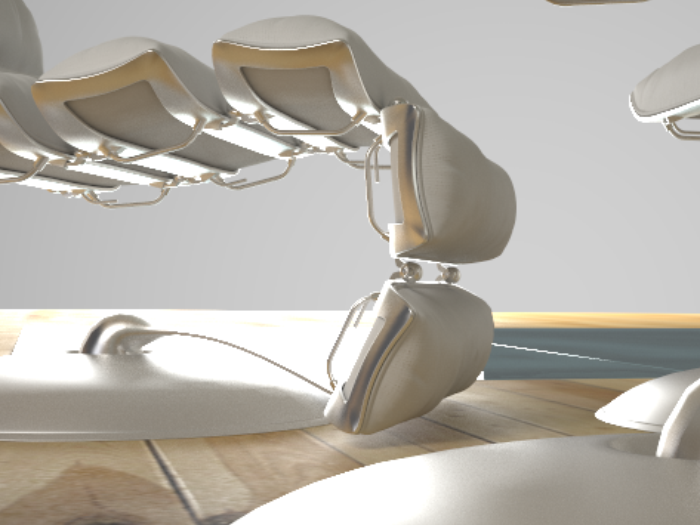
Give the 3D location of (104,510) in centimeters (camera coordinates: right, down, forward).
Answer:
(-15, 16, 84)

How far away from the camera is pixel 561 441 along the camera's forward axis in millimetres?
670

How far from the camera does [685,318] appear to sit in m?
6.20

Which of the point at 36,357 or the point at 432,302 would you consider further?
the point at 36,357

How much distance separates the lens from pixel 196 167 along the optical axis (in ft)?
5.03

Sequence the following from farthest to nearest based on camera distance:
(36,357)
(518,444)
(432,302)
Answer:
(36,357) → (432,302) → (518,444)

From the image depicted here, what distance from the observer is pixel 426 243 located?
113cm

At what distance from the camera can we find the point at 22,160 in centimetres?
137

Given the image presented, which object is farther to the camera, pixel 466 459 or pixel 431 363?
pixel 431 363

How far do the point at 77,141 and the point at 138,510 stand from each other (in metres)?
0.52

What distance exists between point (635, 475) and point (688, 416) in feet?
0.22

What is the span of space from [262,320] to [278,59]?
4077 mm

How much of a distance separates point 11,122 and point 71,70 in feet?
0.25

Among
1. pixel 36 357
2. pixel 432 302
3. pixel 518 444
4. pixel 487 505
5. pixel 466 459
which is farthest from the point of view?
pixel 36 357

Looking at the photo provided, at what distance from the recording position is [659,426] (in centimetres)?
128

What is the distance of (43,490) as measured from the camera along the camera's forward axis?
0.93 meters

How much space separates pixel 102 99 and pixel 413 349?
361mm

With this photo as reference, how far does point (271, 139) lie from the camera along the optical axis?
1469mm

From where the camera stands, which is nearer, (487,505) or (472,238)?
(487,505)

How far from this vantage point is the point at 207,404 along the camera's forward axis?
1.28m

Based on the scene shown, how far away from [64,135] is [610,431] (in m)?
0.59

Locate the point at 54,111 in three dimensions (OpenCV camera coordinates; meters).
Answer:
(-0.26, -0.14, 1.22)

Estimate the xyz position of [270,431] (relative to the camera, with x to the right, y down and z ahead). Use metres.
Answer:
(-0.08, 0.16, 1.28)
